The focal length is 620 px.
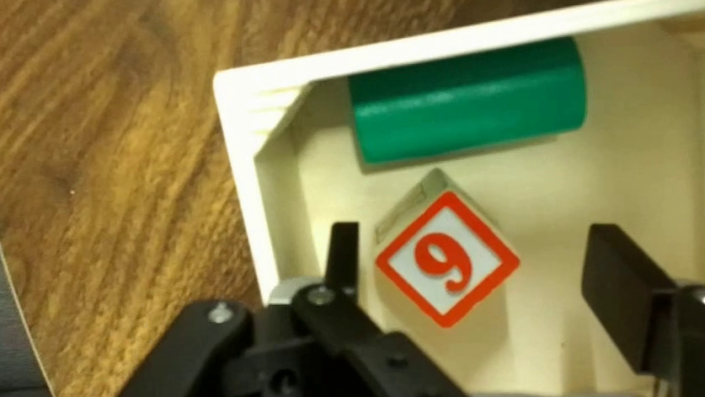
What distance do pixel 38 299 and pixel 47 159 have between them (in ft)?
0.159

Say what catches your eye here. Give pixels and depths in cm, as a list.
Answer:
- wooden box (540, 27): 14.4 cm
- block (447, 260): 17.3 cm

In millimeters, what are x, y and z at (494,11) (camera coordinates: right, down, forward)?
(42, -56, 183)

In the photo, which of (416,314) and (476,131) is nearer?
(476,131)

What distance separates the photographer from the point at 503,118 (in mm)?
166

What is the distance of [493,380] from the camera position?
0.212 meters

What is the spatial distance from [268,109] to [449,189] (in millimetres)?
57

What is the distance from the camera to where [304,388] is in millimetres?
118

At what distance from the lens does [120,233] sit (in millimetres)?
203

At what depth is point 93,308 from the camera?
209mm

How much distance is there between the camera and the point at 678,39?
18.3 cm

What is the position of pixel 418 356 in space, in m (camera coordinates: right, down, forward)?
(0.010, 0.025, 0.097)

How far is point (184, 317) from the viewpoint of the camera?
0.114m

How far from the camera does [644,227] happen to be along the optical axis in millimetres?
198

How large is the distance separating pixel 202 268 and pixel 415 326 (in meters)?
0.074

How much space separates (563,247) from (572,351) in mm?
37

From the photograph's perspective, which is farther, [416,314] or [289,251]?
[416,314]

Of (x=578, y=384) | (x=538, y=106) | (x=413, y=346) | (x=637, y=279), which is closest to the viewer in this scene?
(x=413, y=346)
